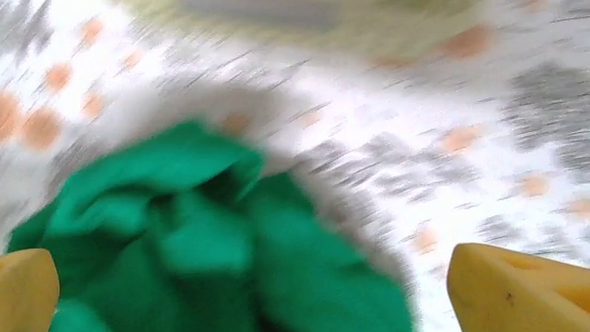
(1) The basket at [255, 9] is staying where it is; to get the t-shirt at [212, 268] there, must it go farther from the camera or closer to it?
Solution: Farther.
(2) which way from the jaws is the t-shirt at [212, 268] in the image, right or left?
Solution: Left.
(3) Tell me whether the t-shirt at [212, 268] needs to go down or up in the image to reach the basket at [255, 9].
Solution: Up.
